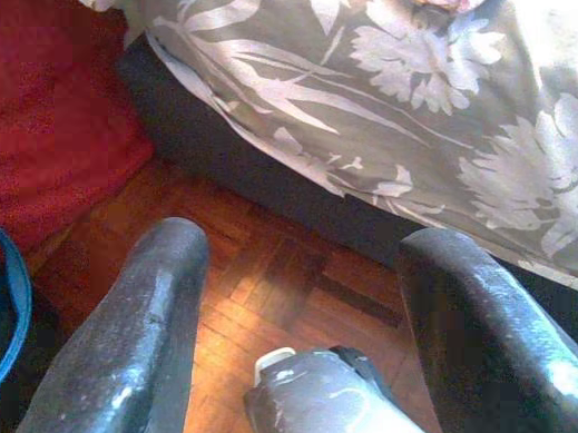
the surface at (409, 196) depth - 441 millimetres
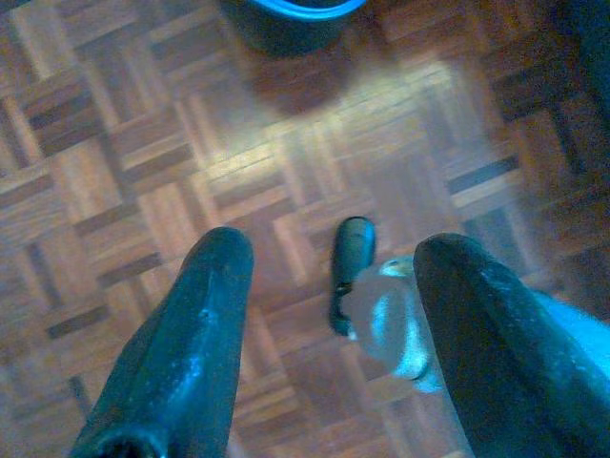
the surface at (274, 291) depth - 668 millimetres
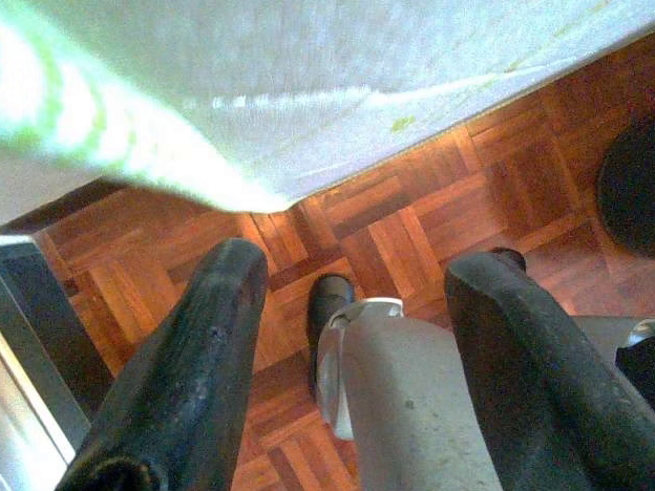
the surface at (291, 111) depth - 129 millimetres
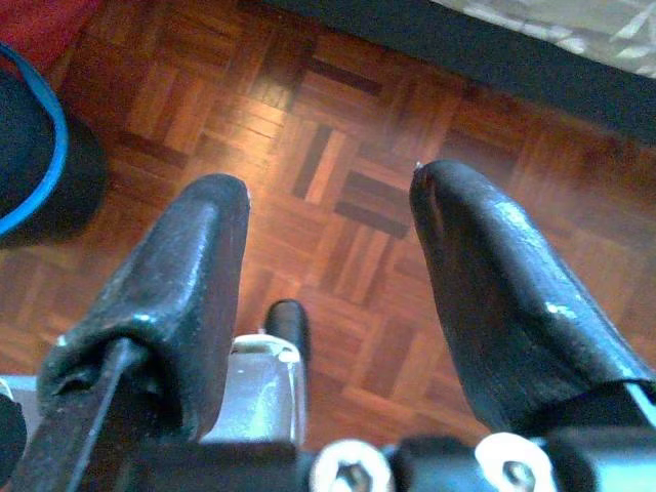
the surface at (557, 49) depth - 494 millimetres
